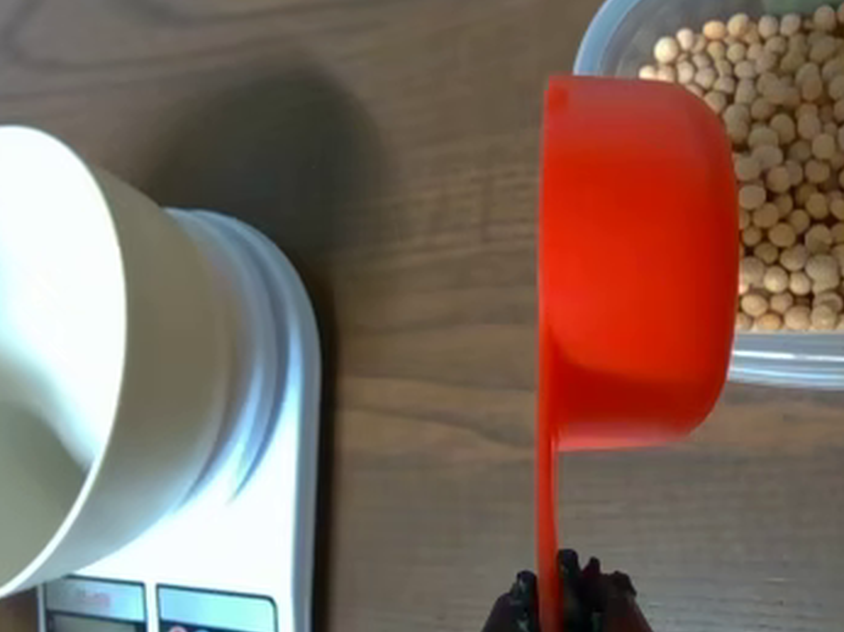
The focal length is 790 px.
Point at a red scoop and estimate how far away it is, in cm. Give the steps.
Pixel: (637, 203)
Opposite edges: (540, 360), (728, 363)
Span in the image = sqrt((728 - 540)**2 + (363 - 360)**2) = 188 px
Real span ~ 2.5 cm
Distance from the camera = focal length * real span / span in the image = 790 * 2.5 / 188 = 10.5 cm
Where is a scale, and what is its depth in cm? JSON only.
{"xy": [176, 621], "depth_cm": 32.6}
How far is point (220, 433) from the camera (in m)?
0.30
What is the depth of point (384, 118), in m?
0.34
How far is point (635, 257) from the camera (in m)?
0.10
